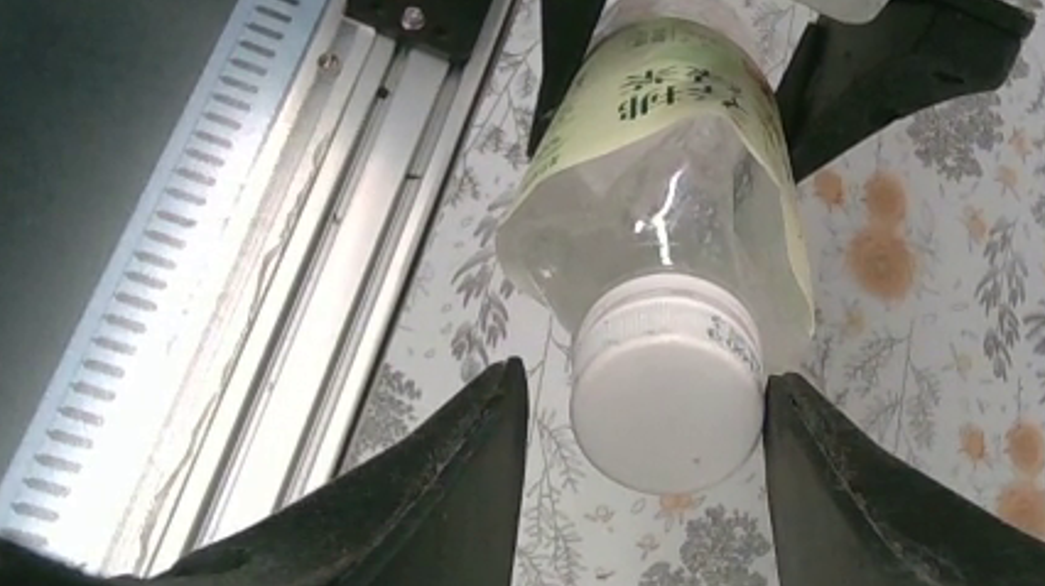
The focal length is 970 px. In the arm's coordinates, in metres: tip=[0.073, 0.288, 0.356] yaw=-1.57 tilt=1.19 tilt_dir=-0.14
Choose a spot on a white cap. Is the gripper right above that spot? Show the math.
White cap: pixel (663, 383)
Where the gripper would land: (643, 392)
Gap right in the image ~ 0.002 m
Gap up in the image ~ 0.001 m
Image right, in the arm's axes = (cos(yaw), sin(yaw)) = (cos(-1.57), sin(-1.57)) = (0.001, -1.000)
Image up, in the arm's axes = (-sin(yaw), cos(yaw)) = (1.000, 0.001)
Move = gap right * image right + gap up * image up = 0.002 * (0.001, -1.000) + 0.001 * (1.000, 0.001) = (0.001, -0.002) m
Goal = tip + move = (0.073, 0.288) + (0.001, -0.002) = (0.074, 0.286) m
Distance to move = sqrt(0.001**2 + (-0.002)**2) = 0.002 m
Lined up (within 0.02 m)? 0.002 < 0.02, so yes
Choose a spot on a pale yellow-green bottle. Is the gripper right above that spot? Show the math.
Pale yellow-green bottle: pixel (656, 163)
Where the gripper would land: (643, 392)
Gap right in the image ~ 0.006 m
Gap up in the image ~ 0.045 m
Image right, in the arm's axes = (cos(yaw), sin(yaw)) = (cos(-1.57), sin(-1.57)) = (0.001, -1.000)
Image up, in the arm's axes = (-sin(yaw), cos(yaw)) = (1.000, 0.001)
Move = gap right * image right + gap up * image up = 0.006 * (0.001, -1.000) + 0.045 * (1.000, 0.001) = (0.045, -0.006) m
Goal = tip + move = (0.073, 0.288) + (0.045, -0.006) = (0.118, 0.282) m
Distance to move = sqrt(0.045**2 + (-0.006)**2) = 0.045 m
Lined up (within 0.02 m)? 0.045 >= 0.02, so no
